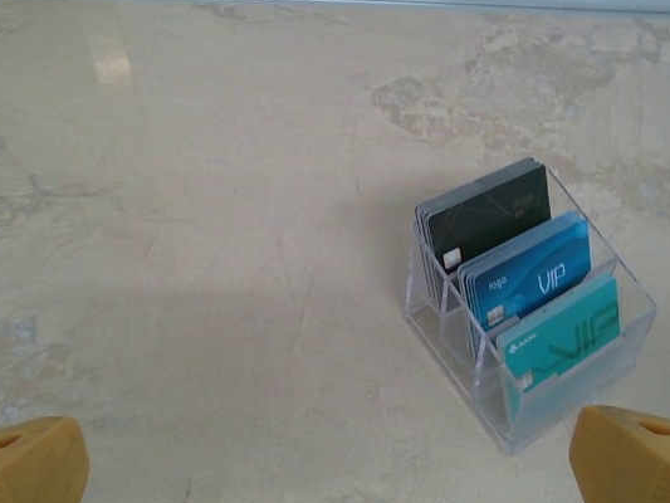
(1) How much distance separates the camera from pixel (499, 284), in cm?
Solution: Somewhere near 25.5 cm.
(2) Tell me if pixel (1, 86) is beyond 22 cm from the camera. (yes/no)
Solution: Yes
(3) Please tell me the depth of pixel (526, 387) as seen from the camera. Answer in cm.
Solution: I'd estimate 25.3 cm.
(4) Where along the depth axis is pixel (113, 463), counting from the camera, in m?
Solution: 0.235 m from the camera.
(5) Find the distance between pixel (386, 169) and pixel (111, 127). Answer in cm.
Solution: Close to 21.1 cm.
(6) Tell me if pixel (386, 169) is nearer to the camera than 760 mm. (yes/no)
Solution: Yes
